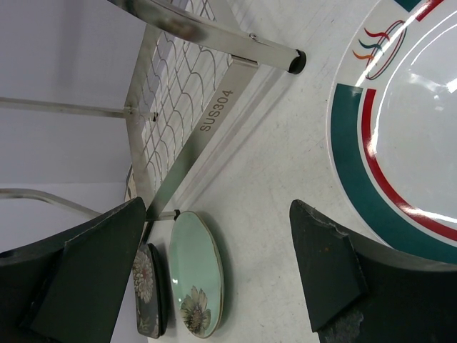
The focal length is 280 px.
Query: How far is the teal plate seen at (196,267) from the end effector fingertips?
Result: 14.1 in
